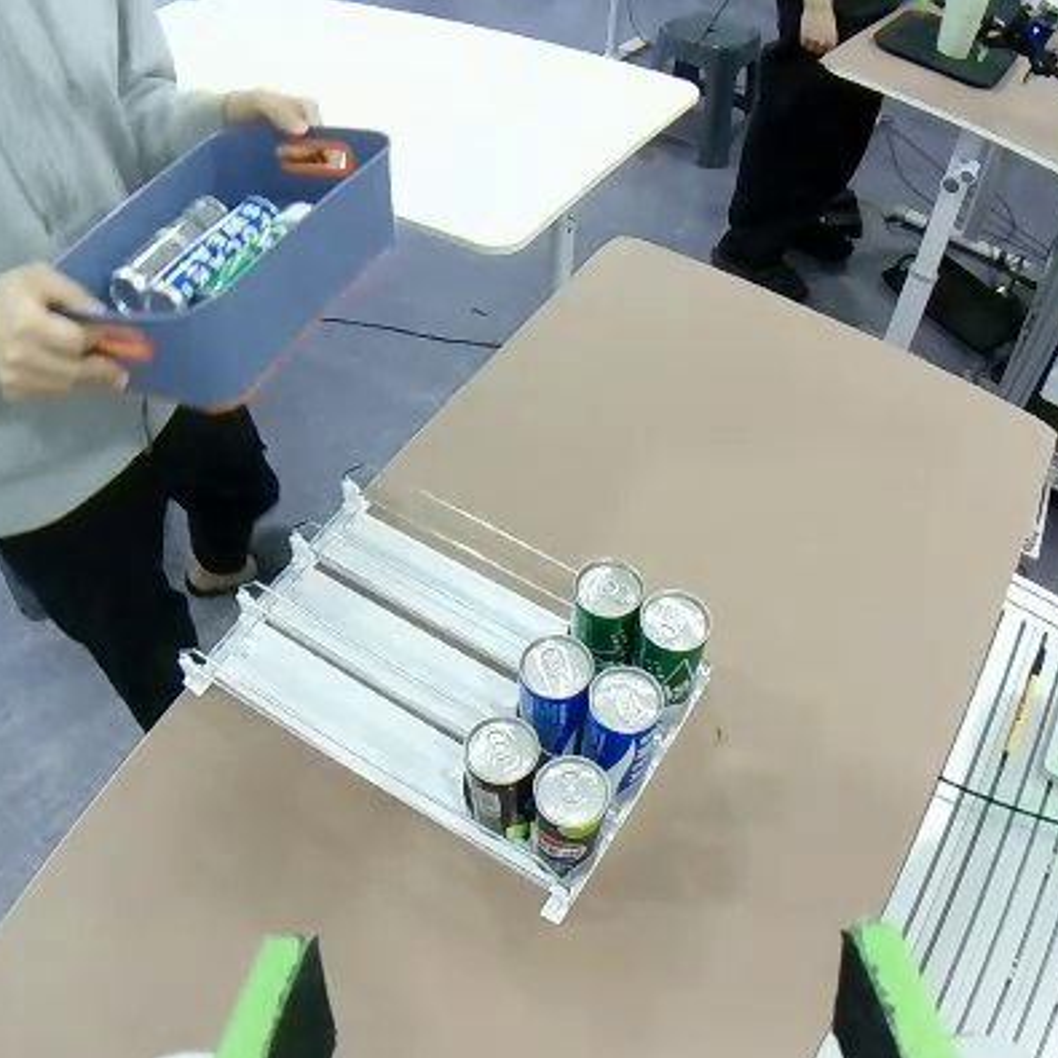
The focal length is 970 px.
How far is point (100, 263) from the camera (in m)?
0.686
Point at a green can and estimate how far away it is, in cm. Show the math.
Position in the image: (673, 614)
Edges: (637, 641), (703, 654)
Size in the image = √((703 − 637)² + (654 − 641)²) = 67 px
True size ≈ 4.8 cm
Depth = focal length × true size ÷ size in the image = 970 × 4.8 ÷ 67 = 69.5 cm
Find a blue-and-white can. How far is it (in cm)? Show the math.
Position in the image: (625, 700)
Edges: (587, 725), (656, 736)
Size in the image = √((656 − 587)² + (736 − 725)²) = 70 px
True size ≈ 4.7 cm
Depth = focal length × true size ÷ size in the image = 970 × 4.7 ÷ 70 = 65.1 cm
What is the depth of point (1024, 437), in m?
1.012
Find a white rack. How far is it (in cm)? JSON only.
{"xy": [381, 646], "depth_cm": 81.4}
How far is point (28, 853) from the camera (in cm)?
155.4
